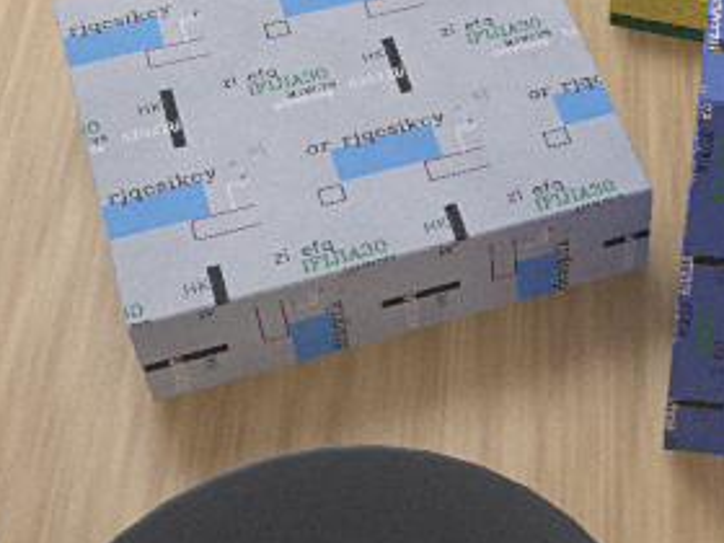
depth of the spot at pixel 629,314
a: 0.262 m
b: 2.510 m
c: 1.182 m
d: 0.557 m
d

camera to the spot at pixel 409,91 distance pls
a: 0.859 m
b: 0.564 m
b

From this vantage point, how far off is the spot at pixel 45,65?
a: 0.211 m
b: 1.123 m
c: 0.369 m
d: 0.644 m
d

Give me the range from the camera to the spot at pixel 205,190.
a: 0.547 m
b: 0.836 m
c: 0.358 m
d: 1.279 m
a

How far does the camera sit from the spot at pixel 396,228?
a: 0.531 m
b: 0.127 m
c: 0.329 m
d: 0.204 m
a

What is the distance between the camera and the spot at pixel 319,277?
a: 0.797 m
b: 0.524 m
b

